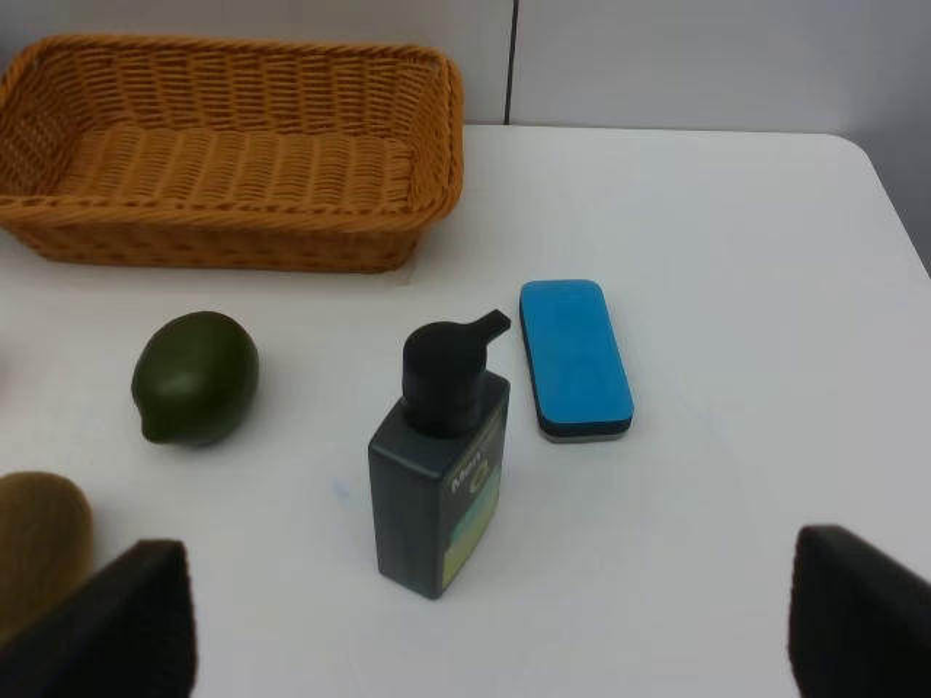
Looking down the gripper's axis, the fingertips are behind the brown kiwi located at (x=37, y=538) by 21 cm.
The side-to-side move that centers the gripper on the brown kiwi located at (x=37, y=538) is 18 cm left.
